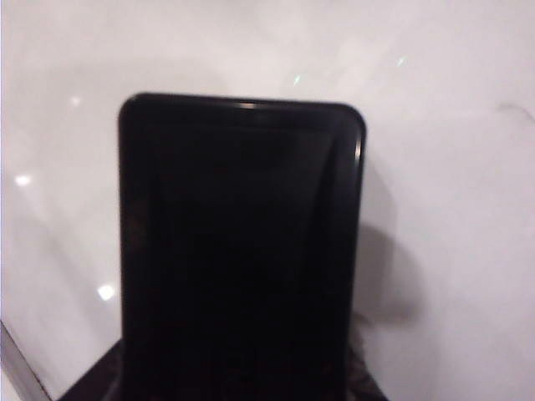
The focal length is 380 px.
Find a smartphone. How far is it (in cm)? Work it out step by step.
Location: (240, 188)
Opposite edges: (121, 247), (354, 247)
Size in the image = 354 - 121 = 233 px
Real size ~ 4.6 cm
Distance from the camera = focal length * real size / size in the image = 380 * 4.6 / 233 = 7.5 cm
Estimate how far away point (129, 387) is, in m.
0.080
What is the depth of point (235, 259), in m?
0.075
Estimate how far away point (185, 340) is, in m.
0.079
